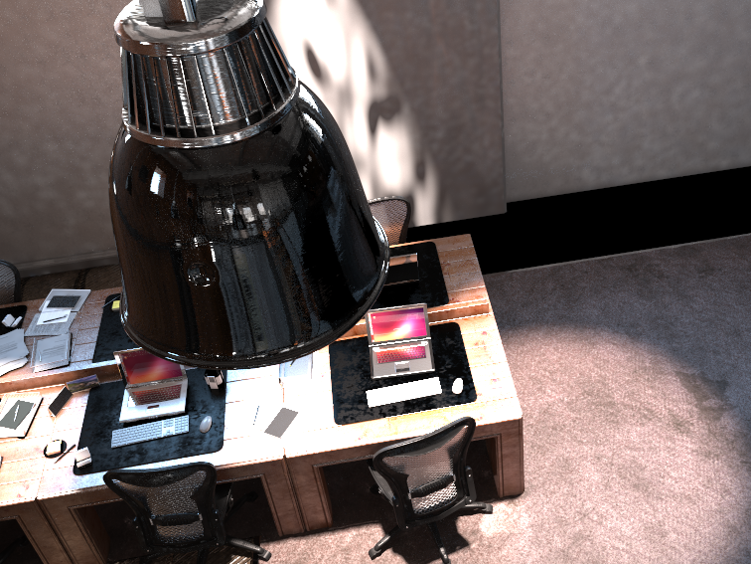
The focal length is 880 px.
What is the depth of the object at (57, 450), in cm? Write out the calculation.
Endpoints: (43, 453), (75, 444)
True size ≈ 19.3 cm
Size in the image = √((75 − 43)² + (453 − 444)²) = 33 px
Distance = focal length × true size ÷ size in the image = 880 × 19.3 ÷ 33 = 514.7 cm
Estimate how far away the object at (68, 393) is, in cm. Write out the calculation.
Endpoints: (48, 409), (95, 375)
True size ≈ 35.7 cm
Size in the image = √((95 − 48)² + (409 − 375)²) = 58 px
Distance = focal length × true size ÷ size in the image = 880 × 35.7 ÷ 58 = 541.7 cm
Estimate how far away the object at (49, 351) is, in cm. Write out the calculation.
Endpoints: (33, 351), (70, 351)
True size ≈ 24.2 cm
Size in the image = 70 − 33 = 37 px
Distance = focal length × true size ÷ size in the image = 880 × 24.2 ÷ 37 = 575.6 cm
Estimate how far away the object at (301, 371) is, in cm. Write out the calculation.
Endpoints: (279, 378), (329, 363)
True size ≈ 32.9 cm
Size in the image = √((329 − 279)² + (378 − 363)²) = 52 px
Distance = focal length × true size ÷ size in the image = 880 × 32.9 ÷ 52 = 556.8 cm
